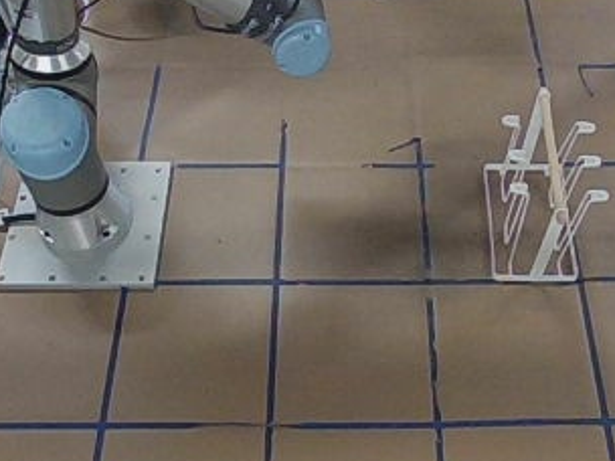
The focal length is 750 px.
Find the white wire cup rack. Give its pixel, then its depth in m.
(535, 215), 1.232 m
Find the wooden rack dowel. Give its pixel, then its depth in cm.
(557, 189), 104.7 cm
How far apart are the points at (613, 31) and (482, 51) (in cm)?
26.4
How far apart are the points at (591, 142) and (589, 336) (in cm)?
39.3
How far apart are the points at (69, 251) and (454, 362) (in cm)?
62.9
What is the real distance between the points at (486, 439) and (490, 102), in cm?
65.3
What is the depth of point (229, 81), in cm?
139.5
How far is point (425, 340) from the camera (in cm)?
112.3
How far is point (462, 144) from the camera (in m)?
1.315
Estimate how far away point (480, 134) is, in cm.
133.1
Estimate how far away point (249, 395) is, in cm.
108.5
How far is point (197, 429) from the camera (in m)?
1.060
